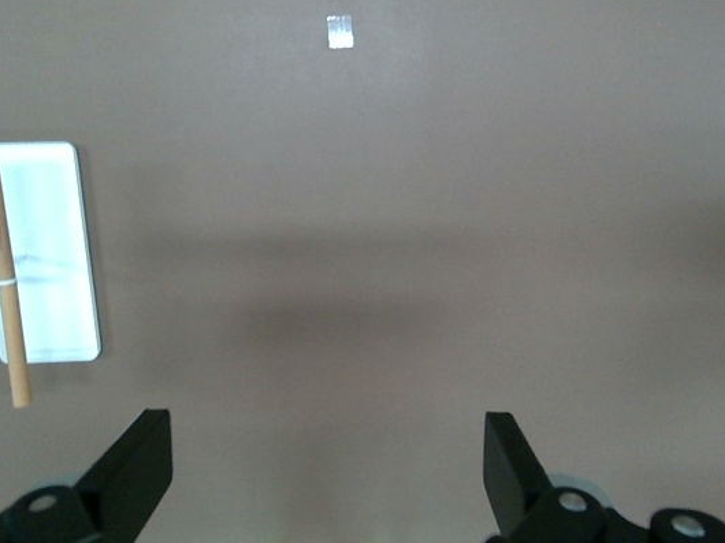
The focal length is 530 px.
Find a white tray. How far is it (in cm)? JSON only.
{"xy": [38, 170], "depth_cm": 54.8}
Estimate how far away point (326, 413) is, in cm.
62.6
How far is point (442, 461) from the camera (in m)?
0.65
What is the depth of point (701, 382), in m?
0.65
